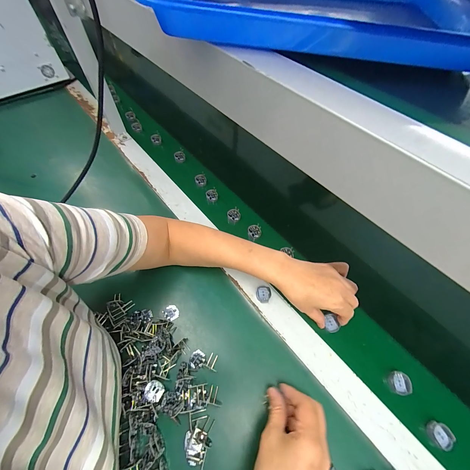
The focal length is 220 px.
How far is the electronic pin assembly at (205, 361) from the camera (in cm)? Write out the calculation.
Opposite edges: (189, 359), (217, 359)
Actual size ≈ 4.3 cm
Size in pixels = 217 - 189 = 28 px
Depth = focal length * actual size / size in pixels = 220 * 4.3 / 28 = 33.8 cm
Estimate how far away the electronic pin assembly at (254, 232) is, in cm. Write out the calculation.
Opposite edges: (254, 224), (254, 241)
Actual size ≈ 3.6 cm
Size in pixels = 241 - 224 = 17 px
Depth = focal length * actual size / size in pixels = 220 * 3.6 / 17 = 46.6 cm
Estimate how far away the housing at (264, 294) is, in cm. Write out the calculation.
Opposite edges: (263, 285), (263, 303)
Actual size ≈ 3.2 cm
Size in pixels = 303 - 285 = 18 px
Depth = focal length * actual size / size in pixels = 220 * 3.2 / 18 = 39.1 cm
